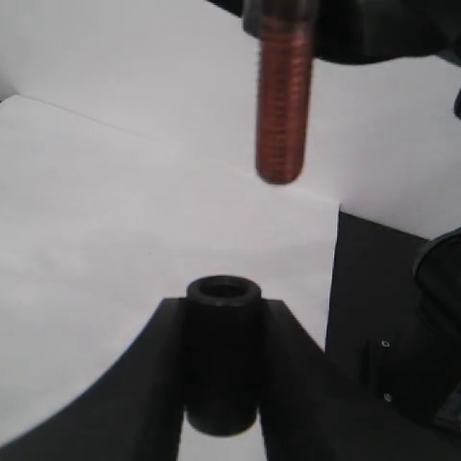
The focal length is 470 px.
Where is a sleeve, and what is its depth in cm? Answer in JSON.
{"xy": [223, 355], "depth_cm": 10.5}
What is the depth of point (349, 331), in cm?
54.8
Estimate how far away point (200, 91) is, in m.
0.731
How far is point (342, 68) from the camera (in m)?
0.686
